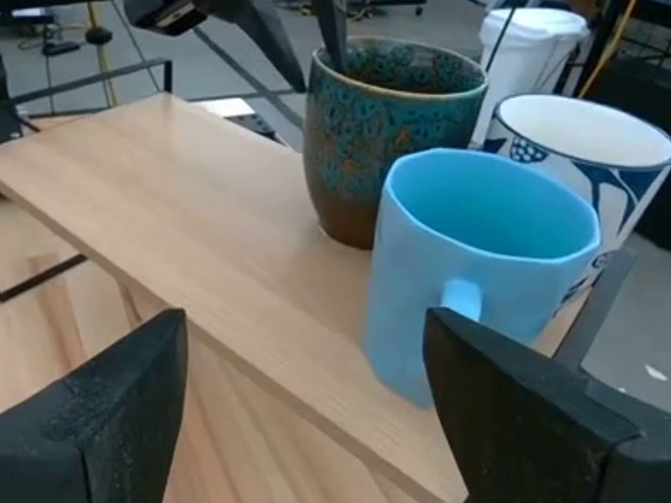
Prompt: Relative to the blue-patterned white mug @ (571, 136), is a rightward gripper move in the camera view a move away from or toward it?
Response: Toward

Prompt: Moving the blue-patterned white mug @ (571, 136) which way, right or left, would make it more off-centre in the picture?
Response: Right

